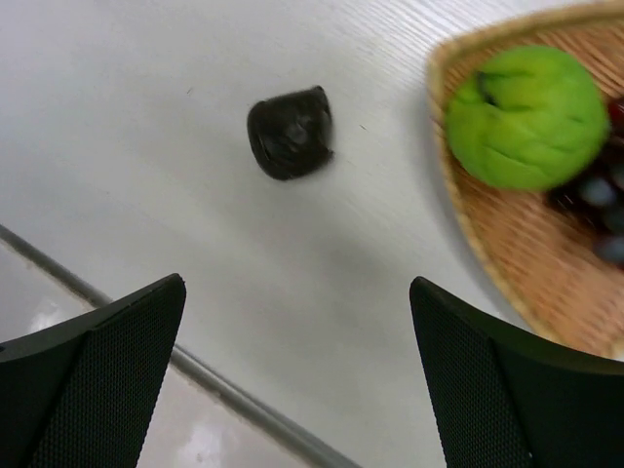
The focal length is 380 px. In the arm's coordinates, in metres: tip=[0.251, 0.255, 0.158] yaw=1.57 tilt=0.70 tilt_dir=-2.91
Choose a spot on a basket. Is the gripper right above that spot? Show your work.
Basket: pixel (517, 253)
Where the gripper would land: (341, 222)
Error right in the image ~ 0.117 m
Error up in the image ~ -0.013 m
Image right, in the arm's axes = (cos(yaw), sin(yaw)) = (cos(1.57), sin(1.57)) = (0.001, 1.000)
Image up, in the arm's axes = (-sin(yaw), cos(yaw)) = (-1.000, 0.001)
Move = error right * image right + error up * image up = 0.117 * (0.001, 1.000) + (-0.013) * (-1.000, 0.001) = (0.013, 0.117) m
Target = tip + move = (0.251, 0.255) + (0.013, 0.117) = (0.264, 0.372) m
Distance to move = sqrt(0.013**2 + 0.117**2) = 0.118 m
Lined up (within 0.02 m)? 0.118 >= 0.02, so no
